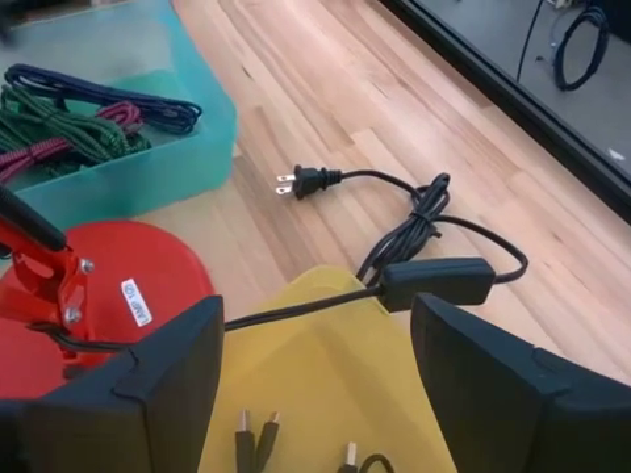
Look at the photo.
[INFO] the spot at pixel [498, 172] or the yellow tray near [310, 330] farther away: the spot at pixel [498, 172]
